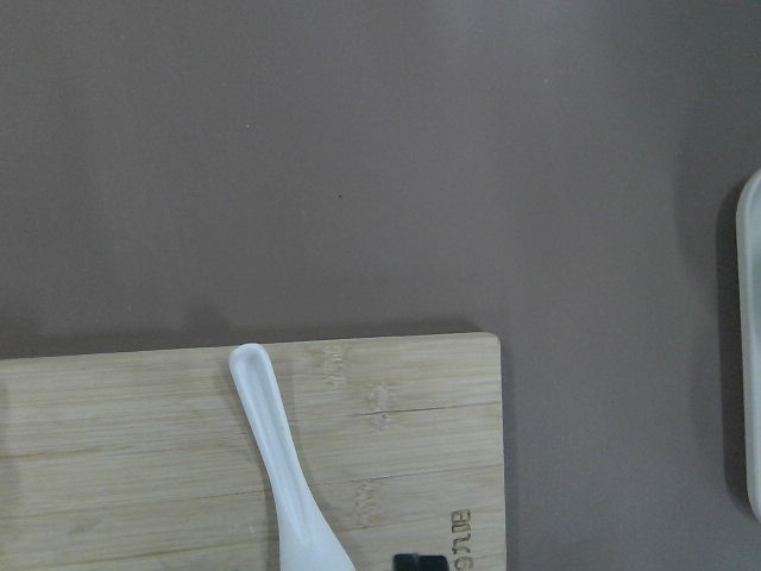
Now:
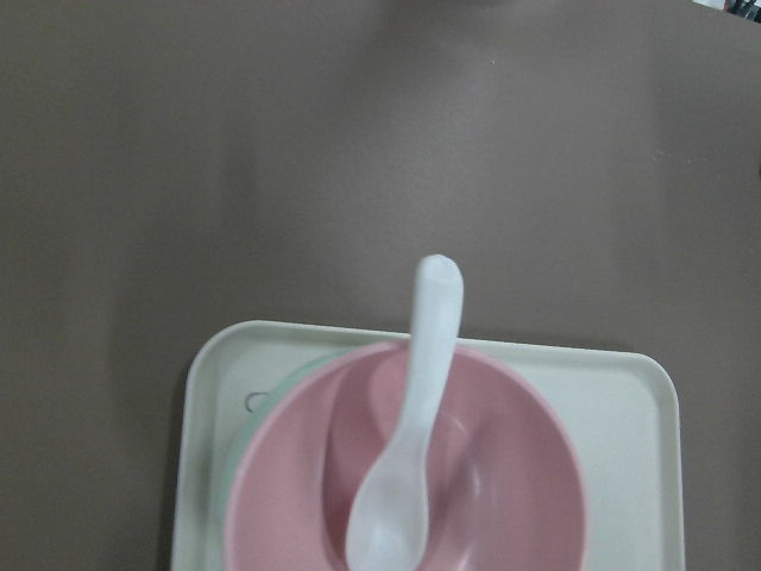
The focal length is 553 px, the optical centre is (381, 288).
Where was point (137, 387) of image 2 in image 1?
[696, 229]
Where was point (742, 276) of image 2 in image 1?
out of view
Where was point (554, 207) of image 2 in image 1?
out of view
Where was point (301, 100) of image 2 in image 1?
out of view
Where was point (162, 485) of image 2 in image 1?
[724, 307]
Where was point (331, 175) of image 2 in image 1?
out of view
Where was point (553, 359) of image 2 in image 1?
out of view
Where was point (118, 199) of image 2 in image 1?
[655, 68]
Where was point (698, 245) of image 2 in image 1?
out of view
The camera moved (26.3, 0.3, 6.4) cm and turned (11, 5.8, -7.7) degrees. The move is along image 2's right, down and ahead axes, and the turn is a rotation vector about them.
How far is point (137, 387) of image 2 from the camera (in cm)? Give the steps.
Same point in image 1: (696, 229)
Lens distortion: small
Without the rotation = (696, 229) rotated by (-11, -5.8, 7.7) degrees = (625, 373)
Shift in x = 625 − 137 = 488 px
Pixels from centre = 625 − 381 = 244 px
Depth = (focal length × move right − pixels from centre × move ahead) ÷ shift = (553 × 26.3 − 244 × 6.4) ÷ 488 = (14543.9 − 1561.6) ÷ 488 = 12982.3 ÷ 488 = 26.6 cm
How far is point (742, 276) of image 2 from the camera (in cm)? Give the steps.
Same point in image 1: out of view, so can't triangulate
Estimated depth ≈ 41.6 cm
